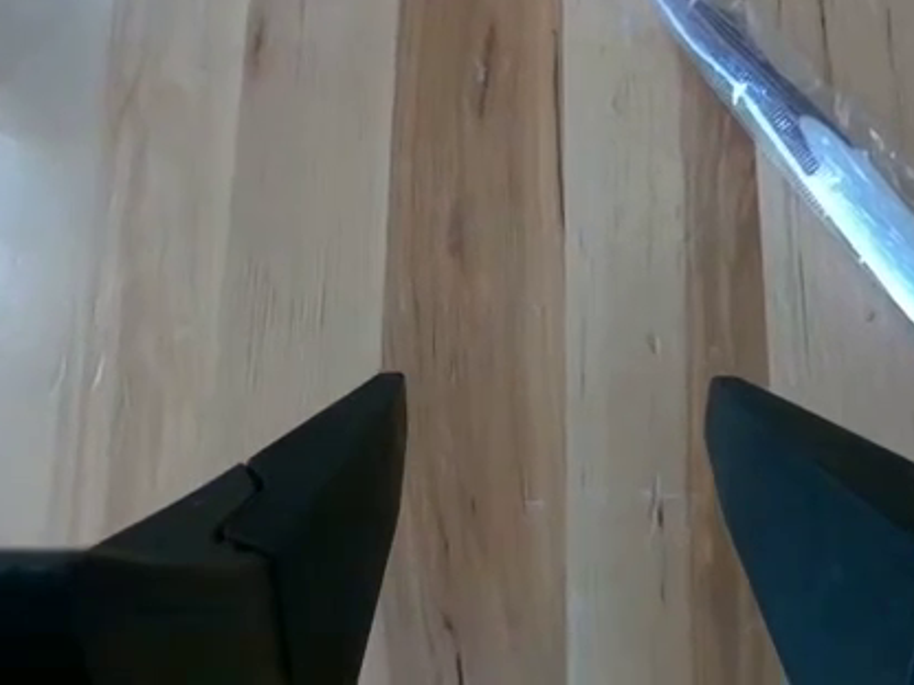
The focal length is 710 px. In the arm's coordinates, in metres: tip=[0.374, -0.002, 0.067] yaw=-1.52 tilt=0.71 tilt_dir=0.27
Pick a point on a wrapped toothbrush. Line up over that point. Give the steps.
Wrapped toothbrush: at (838, 181)
Spot straight below the gripper: (580, 458)
Error right in the image: about 0.058 m
Error up in the image: about 0.054 m
Image right, in the arm's axes = (cos(yaw), sin(yaw)) = (cos(-1.52), sin(-1.52)) = (0.051, -0.999)
Image up, in the arm's axes = (-sin(yaw), cos(yaw)) = (0.999, 0.051)
Move = error right * image right + error up * image up = 0.058 * (0.051, -0.999) + 0.054 * (0.999, 0.051) = (0.057, -0.055) m
New position = tip + move = (0.374, -0.002) + (0.057, -0.055) = (0.431, -0.057) m
Length of the move = sqrt(0.057^2 + (-0.055)^2) = 0.079 m
Lined up before moving (within 0.02 m)? 0.079 >= 0.02, so no
